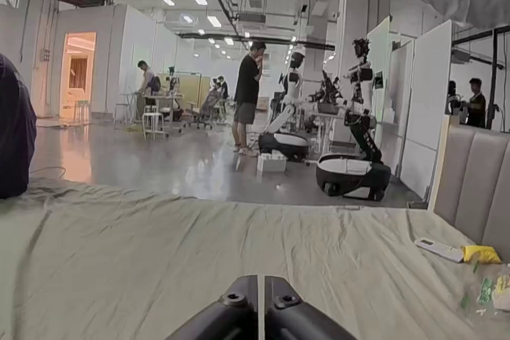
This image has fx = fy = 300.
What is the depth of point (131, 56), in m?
6.61
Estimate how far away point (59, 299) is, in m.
0.40
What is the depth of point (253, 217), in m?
0.90
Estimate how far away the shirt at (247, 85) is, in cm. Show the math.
Actual span ≈ 71.0 cm
Opposite edges: (246, 103), (249, 55)
Span in pixels = √((249 - 246)² + (103 - 55)²) = 48 px
Distance = focal length × actual span / span in pixels = 300 × 71.0 / 48 = 443.8 cm
